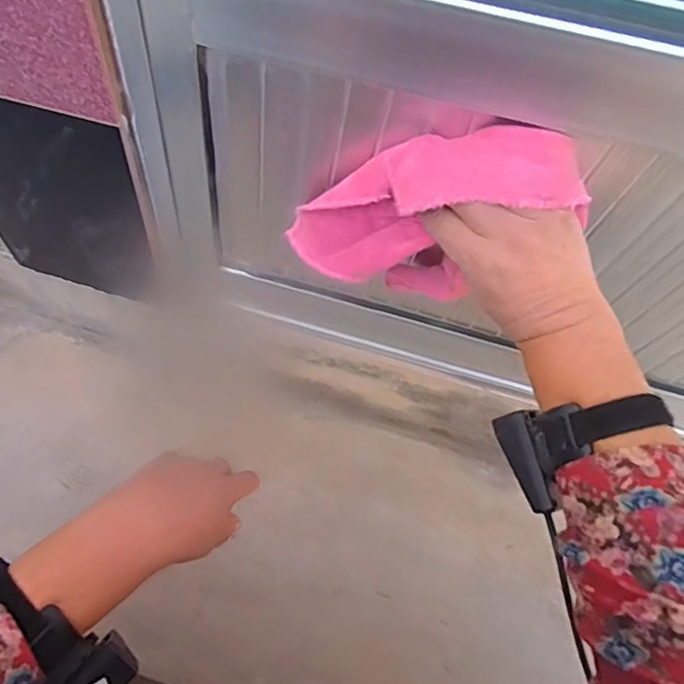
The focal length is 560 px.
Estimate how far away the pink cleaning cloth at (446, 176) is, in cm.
41.7
